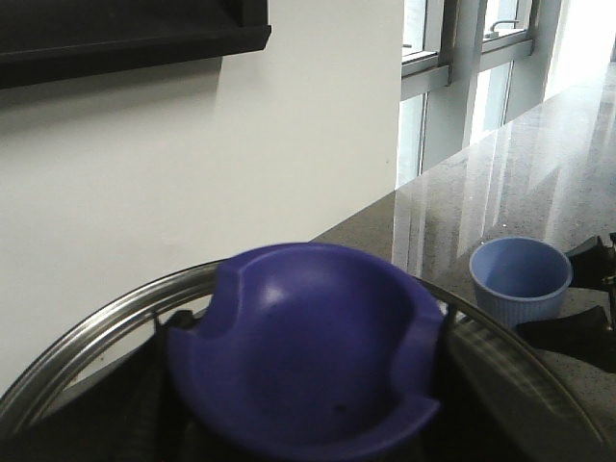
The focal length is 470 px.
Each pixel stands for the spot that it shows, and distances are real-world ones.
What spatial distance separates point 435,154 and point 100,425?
178.1cm

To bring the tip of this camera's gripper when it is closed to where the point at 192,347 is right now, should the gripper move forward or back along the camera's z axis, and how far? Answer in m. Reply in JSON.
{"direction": "back", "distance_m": 0.019}

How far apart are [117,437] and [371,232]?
691mm

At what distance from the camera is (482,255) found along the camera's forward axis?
472 millimetres

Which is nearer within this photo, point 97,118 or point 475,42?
point 97,118

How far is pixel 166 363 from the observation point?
96mm

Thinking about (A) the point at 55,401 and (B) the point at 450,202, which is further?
(B) the point at 450,202

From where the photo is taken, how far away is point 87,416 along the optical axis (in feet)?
0.246

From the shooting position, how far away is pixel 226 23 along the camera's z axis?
450mm

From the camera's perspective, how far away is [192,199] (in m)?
0.545

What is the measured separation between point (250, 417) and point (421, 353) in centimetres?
3.7

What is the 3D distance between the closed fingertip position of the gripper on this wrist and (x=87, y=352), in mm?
89

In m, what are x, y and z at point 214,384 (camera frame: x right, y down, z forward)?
(-0.018, 0.034, 0.093)

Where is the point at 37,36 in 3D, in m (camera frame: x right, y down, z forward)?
(-0.194, -0.125, 0.342)

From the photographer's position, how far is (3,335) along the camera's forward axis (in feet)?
1.420

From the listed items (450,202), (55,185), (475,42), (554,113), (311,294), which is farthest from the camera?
(475,42)

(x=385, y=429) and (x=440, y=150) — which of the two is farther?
(x=440, y=150)

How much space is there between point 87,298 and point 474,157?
843 millimetres

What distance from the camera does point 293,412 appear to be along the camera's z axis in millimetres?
97

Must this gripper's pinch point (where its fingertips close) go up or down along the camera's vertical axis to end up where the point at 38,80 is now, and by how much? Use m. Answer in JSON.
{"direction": "up", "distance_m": 0.127}

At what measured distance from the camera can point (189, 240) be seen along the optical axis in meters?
0.559

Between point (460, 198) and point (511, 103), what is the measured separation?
1722mm

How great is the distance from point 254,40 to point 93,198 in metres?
0.219

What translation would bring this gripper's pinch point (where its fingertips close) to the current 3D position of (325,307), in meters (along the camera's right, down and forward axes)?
(0.005, -0.009, 0.004)

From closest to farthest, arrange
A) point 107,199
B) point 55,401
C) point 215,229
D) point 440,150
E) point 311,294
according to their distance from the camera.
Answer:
point 55,401 → point 311,294 → point 107,199 → point 215,229 → point 440,150

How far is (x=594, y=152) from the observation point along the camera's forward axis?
3.417 feet

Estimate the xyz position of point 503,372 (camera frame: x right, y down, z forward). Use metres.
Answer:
(0.036, 0.029, 0.087)
